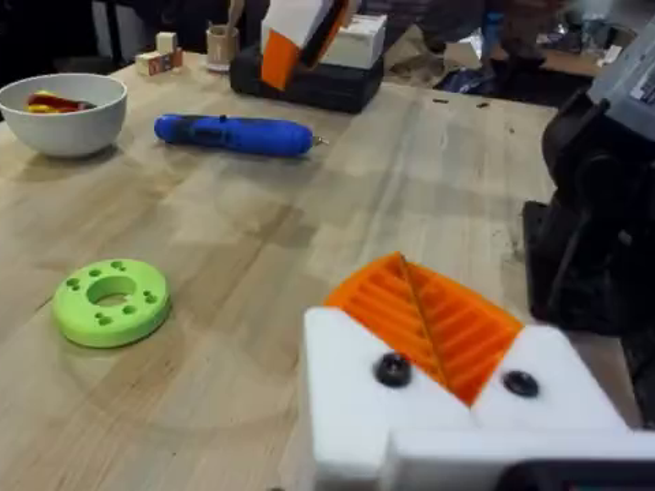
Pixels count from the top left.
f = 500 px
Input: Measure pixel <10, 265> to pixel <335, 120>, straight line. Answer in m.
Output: roughly 0.506 m
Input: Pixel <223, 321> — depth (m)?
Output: roughly 0.395 m
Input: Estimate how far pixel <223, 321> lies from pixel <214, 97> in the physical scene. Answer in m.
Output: roughly 0.537 m
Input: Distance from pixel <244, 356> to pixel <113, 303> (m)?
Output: roughly 0.122 m
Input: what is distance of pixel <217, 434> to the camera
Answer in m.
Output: roughly 0.312 m
